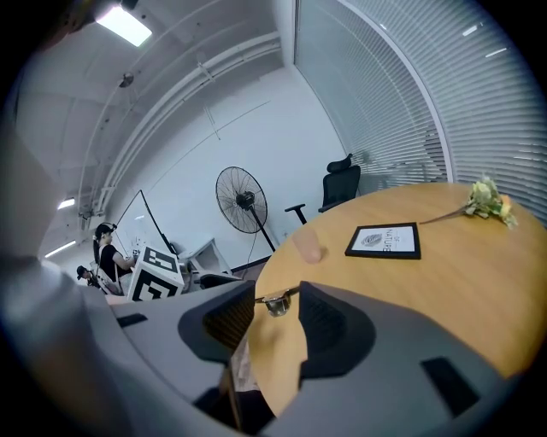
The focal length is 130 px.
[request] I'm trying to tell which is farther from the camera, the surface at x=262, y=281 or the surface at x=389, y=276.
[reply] surface at x=262, y=281
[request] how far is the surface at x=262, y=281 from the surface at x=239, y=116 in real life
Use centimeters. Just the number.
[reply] 196
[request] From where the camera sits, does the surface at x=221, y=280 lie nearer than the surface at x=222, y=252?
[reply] yes
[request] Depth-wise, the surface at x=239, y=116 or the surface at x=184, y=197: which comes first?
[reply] surface at x=239, y=116
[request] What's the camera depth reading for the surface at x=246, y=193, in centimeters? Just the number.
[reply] 135
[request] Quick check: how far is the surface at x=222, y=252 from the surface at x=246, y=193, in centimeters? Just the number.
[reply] 121
